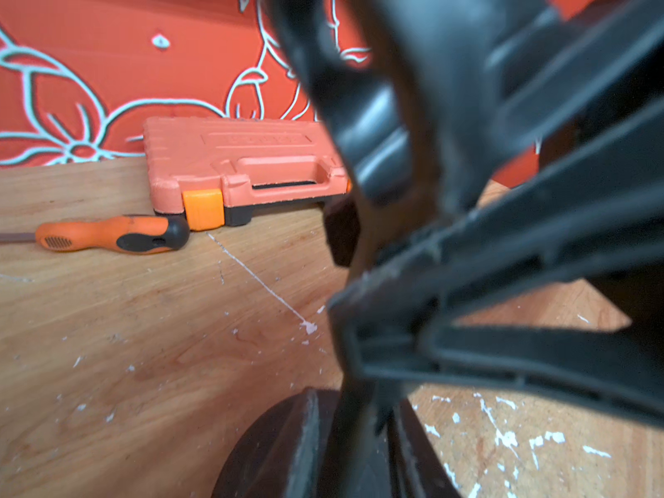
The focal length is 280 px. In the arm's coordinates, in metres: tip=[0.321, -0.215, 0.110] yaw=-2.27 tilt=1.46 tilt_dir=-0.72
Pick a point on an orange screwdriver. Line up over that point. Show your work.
Orange screwdriver: at (134, 234)
Going straight down, the gripper lands: below the image
Gap right in the image ≈ -0.179 m
Gap up in the image ≈ 0.154 m
Image right, in the arm's axes = (cos(yaw), sin(yaw)) = (cos(-2.27), sin(-2.27)) = (-0.644, -0.765)
Image up, in the arm's axes = (-sin(yaw), cos(yaw)) = (0.765, -0.644)
Move = gap right * image right + gap up * image up = -0.179 * (-0.644, -0.765) + 0.154 * (0.765, -0.644) = (0.233, 0.038) m
Goal = tip + move = (0.321, -0.215) + (0.233, 0.038) = (0.554, -0.177) m
Length of the move = sqrt(0.233^2 + 0.038^2) = 0.236 m
Lined up before the move (within 0.02 m)? 0.236 >= 0.02, so no
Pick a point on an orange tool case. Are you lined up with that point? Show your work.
Orange tool case: at (225, 167)
Going straight down, the gripper lands: below the image
Gap right in the image ≈ -0.131 m
Gap up in the image ≈ 0.241 m
Image right, in the arm's axes = (cos(yaw), sin(yaw)) = (cos(-2.27), sin(-2.27)) = (-0.644, -0.765)
Image up, in the arm's axes = (-sin(yaw), cos(yaw)) = (0.765, -0.644)
Move = gap right * image right + gap up * image up = -0.131 * (-0.644, -0.765) + 0.241 * (0.765, -0.644) = (0.269, -0.055) m
Goal = tip + move = (0.321, -0.215) + (0.269, -0.055) = (0.590, -0.270) m
Length of the move = sqrt(0.269^2 + (-0.055)^2) = 0.275 m
Lined up (within 0.02 m)? 0.275 >= 0.02, so no
